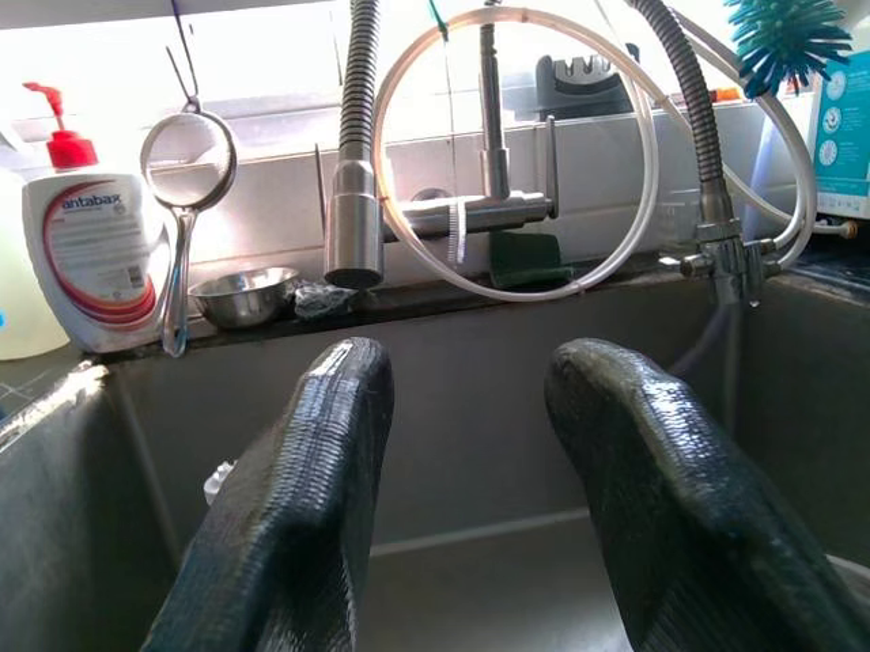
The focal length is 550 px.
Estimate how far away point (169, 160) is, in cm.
40.2
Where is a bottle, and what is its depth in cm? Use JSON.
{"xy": [98, 243], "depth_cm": 36.6}
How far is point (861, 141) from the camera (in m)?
0.380
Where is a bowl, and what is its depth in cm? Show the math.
Pixel: (246, 299)
Edges: (200, 310), (295, 287)
Size in pixels = sqrt((295 - 200)^2 + (310 - 287)^2) = 98 px
Actual size ≈ 6.9 cm
Depth = focal length * actual size / size in pixels = 550 * 6.9 / 98 = 38.7 cm
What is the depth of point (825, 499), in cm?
36.9
